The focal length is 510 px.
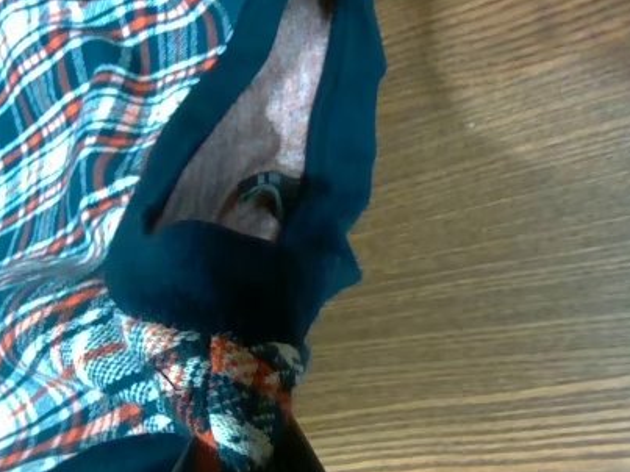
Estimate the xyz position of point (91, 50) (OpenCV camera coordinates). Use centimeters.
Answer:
(-11.0, -9.1, 23.9)

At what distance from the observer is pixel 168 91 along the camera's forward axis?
0.23 m

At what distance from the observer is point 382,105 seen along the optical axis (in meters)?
0.22

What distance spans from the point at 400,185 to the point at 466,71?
0.05m

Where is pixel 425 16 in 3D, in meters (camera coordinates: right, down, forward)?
(0.044, -0.088, 0.209)

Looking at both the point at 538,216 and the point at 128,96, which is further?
the point at 128,96

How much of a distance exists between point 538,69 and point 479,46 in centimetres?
2.3

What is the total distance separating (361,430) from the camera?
0.23 m

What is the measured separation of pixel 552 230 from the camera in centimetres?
20.4

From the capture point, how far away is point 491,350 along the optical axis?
21.5 centimetres

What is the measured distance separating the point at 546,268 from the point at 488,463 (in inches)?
3.38

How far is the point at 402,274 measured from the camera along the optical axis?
22.3 cm

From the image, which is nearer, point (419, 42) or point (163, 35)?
point (419, 42)

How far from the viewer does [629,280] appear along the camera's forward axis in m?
0.20

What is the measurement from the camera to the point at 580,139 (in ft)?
0.65

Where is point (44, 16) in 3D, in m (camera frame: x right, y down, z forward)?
(-0.137, -0.112, 0.243)

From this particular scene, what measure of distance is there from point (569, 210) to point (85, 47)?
228 mm

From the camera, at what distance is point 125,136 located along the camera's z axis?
0.24 m

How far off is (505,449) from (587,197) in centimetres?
10.6

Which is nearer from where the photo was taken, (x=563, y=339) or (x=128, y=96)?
(x=563, y=339)

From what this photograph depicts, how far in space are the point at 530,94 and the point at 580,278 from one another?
0.237 ft
